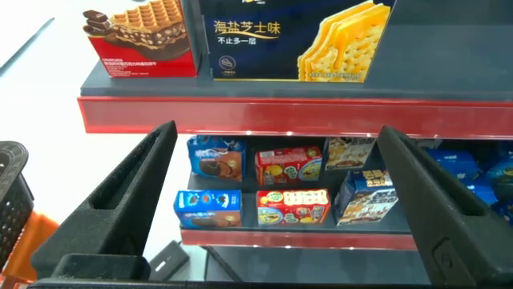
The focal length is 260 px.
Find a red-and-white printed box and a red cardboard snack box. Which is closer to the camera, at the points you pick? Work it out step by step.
Red-and-white printed box: at (292, 207), depth ≈ 49.2 cm
Red cardboard snack box: at (288, 164), depth ≈ 55.0 cm
Comparison: 49.2 < 55.0
Answer: red-and-white printed box
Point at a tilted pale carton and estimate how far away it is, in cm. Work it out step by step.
Position in the image: (350, 152)
Edges: (323, 154), (369, 154)
Apparent size = 369 − 323 = 46 px
True size ≈ 10.3 cm
Distance from the camera = focal length × true size ÷ apparent size = 260 × 10.3 ÷ 46 = 58.2 cm
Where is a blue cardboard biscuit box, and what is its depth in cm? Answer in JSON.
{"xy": [215, 156], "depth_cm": 56.4}
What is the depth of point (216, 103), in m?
0.248
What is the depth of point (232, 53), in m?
0.232
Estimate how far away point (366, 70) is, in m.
0.240
